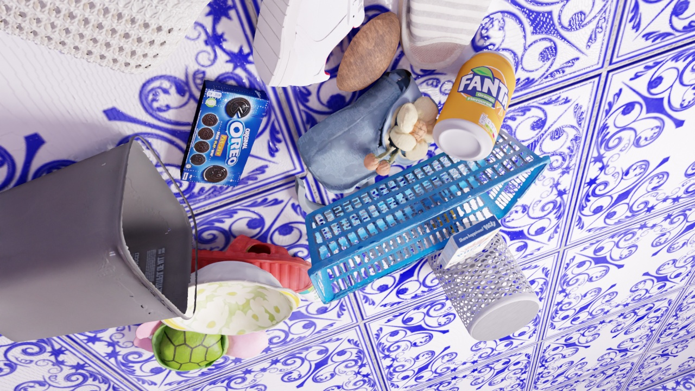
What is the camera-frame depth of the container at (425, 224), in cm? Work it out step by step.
Edge pixels: (309, 273), (549, 157)
Real size across the line of sight ≈ 41.1 cm
Size in the image = √((549 - 309)² + (273 - 157)²) = 267 px
Focal length ≈ 500 px
Depth = focal length × real size / size in the image = 500 × 41.1 / 267 = 77.0 cm
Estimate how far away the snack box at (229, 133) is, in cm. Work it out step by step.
Edge pixels: (237, 85), (211, 183)
Real size across the line of sight ≈ 13.4 cm
Size in the image = √((237 - 211)² + (183 - 85)²) = 101 px
Depth = focal length × real size / size in the image = 500 × 13.4 / 101 = 66.3 cm
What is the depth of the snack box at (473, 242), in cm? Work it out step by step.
Edge pixels: (438, 259), (500, 226)
Real size across the line of sight ≈ 12.0 cm
Size in the image = √((500 - 438)² + (259 - 226)²) = 70 px
Depth = focal length × real size / size in the image = 500 × 12.0 / 70 = 85.7 cm
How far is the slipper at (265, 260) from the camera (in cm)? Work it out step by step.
Edge pixels: (197, 252), (310, 280)
Real size across the line of sight ≈ 19.3 cm
Size in the image = √((310 - 197)² + (280 - 252)²) = 116 px
Depth = focal length × real size / size in the image = 500 × 19.3 / 116 = 83.2 cm
